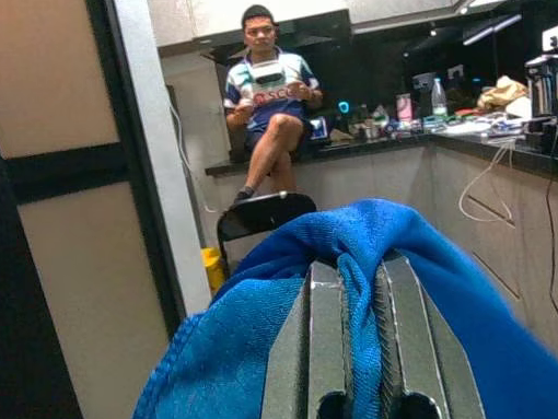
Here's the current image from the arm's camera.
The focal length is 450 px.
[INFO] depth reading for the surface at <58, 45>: 96.0 centimetres
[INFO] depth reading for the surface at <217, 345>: 11.8 centimetres
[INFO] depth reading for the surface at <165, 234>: 115.7 centimetres
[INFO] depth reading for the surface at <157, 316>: 113.5 centimetres
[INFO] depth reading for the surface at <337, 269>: 9.9 centimetres
